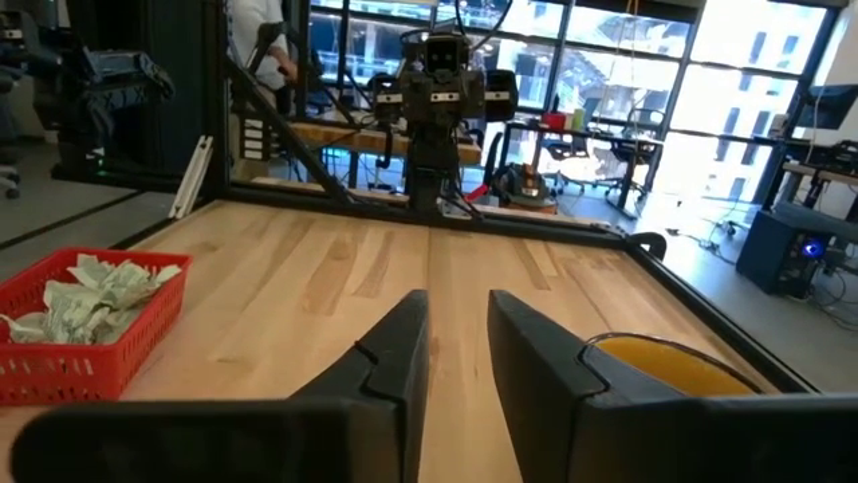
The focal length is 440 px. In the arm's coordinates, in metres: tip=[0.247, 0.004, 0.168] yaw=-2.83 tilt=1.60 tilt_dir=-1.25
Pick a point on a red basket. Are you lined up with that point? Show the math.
Red basket: pixel (51, 373)
Where the gripper would land, going straight down: below the picture
Error right in the picture ≈ -0.241 m
Error up in the picture ≈ 0.136 m
Picture right, in the arm's axes = (cos(yaw), sin(yaw)) = (cos(-2.83), sin(-2.83)) = (-0.952, -0.307)
Picture up, in the arm's axes = (-sin(yaw), cos(yaw)) = (0.307, -0.952)
Move = error right × picture right + error up × picture up = -0.241 × (-0.952, -0.307) + 0.136 × (0.307, -0.952) = (0.271, -0.055) m
New position = tip + move = (0.247, 0.004) + (0.271, -0.055) = (0.518, -0.051) m
Distance to move = √(0.271² + (-0.055)²) = 0.277 m
Lined up (within 0.02 m)? 0.277 ≥ 0.02, so no
